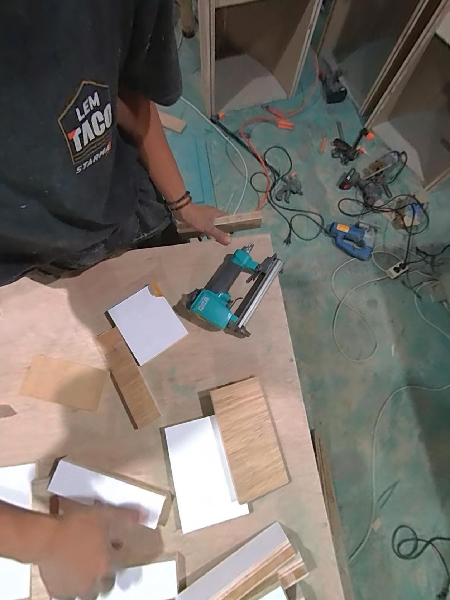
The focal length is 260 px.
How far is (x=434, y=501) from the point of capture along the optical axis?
1.196m

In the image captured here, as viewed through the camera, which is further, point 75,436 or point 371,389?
point 371,389

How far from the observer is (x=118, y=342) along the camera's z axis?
53.1 cm

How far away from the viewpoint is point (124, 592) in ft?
1.407

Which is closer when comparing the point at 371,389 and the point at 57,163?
the point at 57,163

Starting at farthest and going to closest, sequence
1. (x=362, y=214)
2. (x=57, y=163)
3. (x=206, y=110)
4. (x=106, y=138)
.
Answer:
(x=206, y=110), (x=362, y=214), (x=106, y=138), (x=57, y=163)

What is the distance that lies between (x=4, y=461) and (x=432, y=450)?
1.697 m

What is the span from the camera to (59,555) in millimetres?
327

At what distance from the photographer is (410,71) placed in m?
1.954

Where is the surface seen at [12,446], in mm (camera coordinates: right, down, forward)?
(-408, 281, 502)

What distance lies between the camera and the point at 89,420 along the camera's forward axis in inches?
19.92

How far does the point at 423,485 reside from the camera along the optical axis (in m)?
1.234

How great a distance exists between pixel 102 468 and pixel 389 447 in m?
1.461

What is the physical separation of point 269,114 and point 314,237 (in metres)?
1.230

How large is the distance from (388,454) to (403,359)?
49.2cm

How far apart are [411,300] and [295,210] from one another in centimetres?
90.6

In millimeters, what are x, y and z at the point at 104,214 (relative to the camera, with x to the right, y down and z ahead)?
(-166, -117, 359)

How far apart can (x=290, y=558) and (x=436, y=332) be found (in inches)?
59.19

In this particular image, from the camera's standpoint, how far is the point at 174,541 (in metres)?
0.468

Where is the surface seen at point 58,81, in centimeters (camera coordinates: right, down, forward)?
(-12.1, -15.9, 19.0)

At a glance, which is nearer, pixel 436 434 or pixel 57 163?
pixel 57 163

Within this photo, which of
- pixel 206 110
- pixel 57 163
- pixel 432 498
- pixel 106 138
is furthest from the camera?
pixel 206 110

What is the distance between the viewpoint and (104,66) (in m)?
0.215
